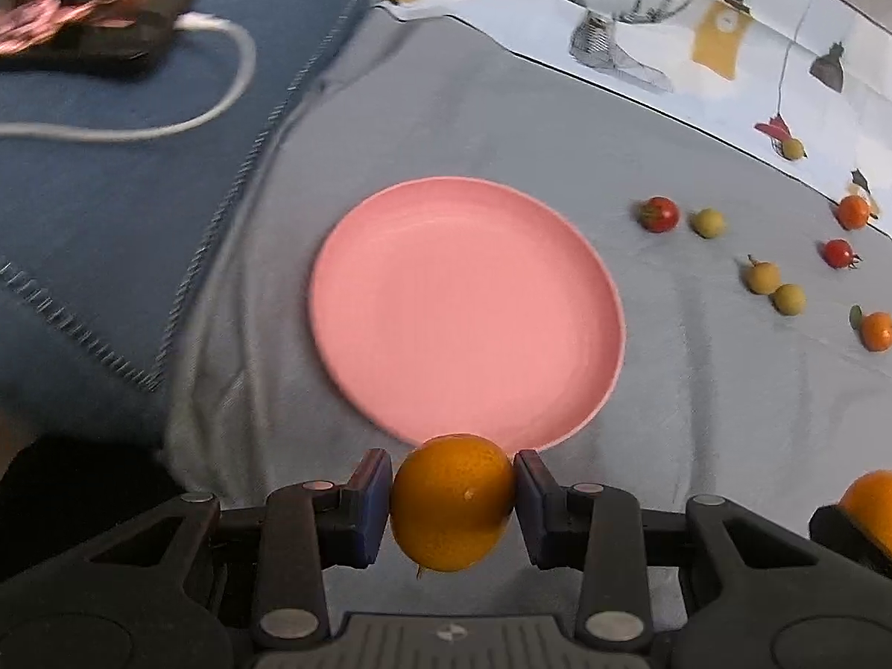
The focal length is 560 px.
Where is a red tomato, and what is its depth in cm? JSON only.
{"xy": [658, 214], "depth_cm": 43.0}
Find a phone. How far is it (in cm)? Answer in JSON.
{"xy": [79, 23], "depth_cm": 19.8}
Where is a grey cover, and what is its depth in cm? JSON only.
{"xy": [737, 400], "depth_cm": 37.6}
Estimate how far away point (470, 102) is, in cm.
46.0
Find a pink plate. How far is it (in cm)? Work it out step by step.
Location: (460, 305)
Endpoints: (310, 297), (625, 329)
Apparent span = √((625 - 310)² + (329 - 297)²) = 317 px
Actual span ≈ 20.3 cm
Depth = focal length × actual span / apparent span = 560 × 20.3 / 317 = 35.9 cm
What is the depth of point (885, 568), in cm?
12.9
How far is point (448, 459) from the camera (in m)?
0.140
